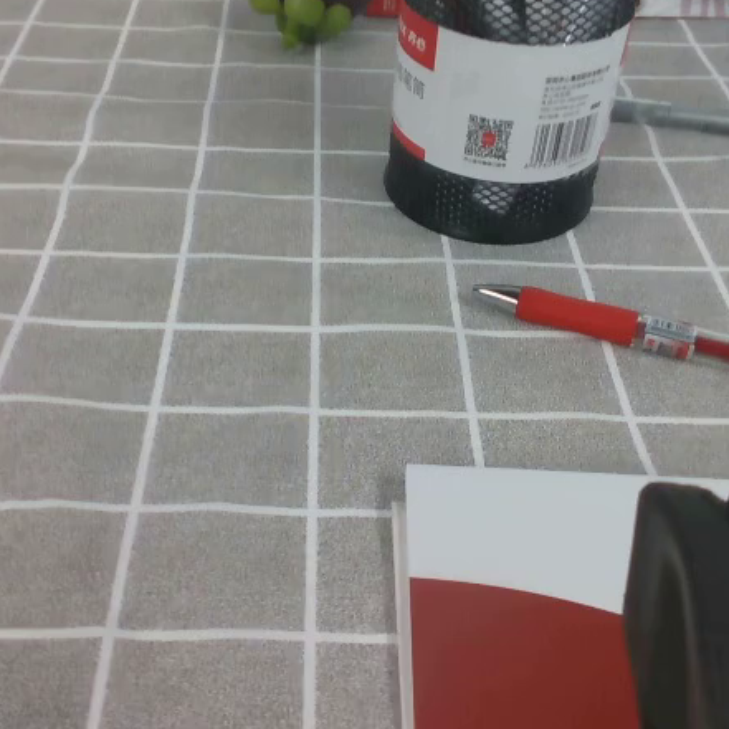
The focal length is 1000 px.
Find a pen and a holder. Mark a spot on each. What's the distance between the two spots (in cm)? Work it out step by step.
Pen: at (671, 334), depth ≈ 33.2 cm
Holder: at (514, 101), depth ≈ 34.2 cm
Offset in the image plane ≈ 9.4 cm
Depth offset = 34.2 - 33.2 = 1.0 cm
Distance = √(offset in the image plane² + depth offset²) = √(9.4² + 1.0²) = 9.5 cm
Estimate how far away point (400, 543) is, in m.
0.272
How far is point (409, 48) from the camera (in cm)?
35.6
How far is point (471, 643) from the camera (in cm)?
24.5
